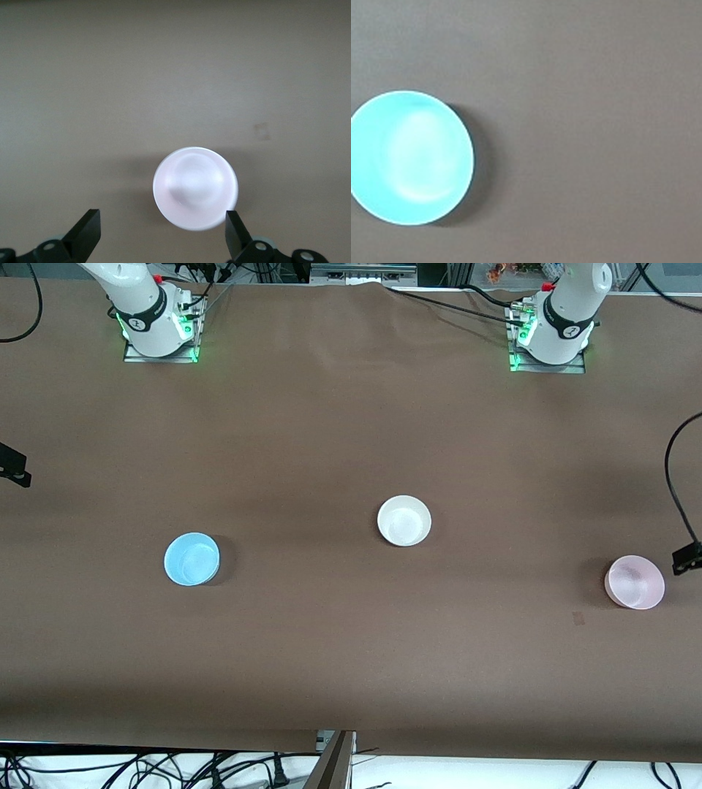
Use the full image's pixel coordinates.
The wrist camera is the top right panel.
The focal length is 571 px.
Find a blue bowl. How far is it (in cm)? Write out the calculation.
Position in the image: (407, 156)
Opposite edges: (407, 91), (407, 225)
Span in pixels = 225 - 91 = 134 px
Actual span ≈ 12.1 cm
Depth = focal length × actual span / span in pixels = 571 × 12.1 / 134 = 51.6 cm
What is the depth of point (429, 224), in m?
0.553
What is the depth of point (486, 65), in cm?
53.4
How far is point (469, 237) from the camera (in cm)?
55.3
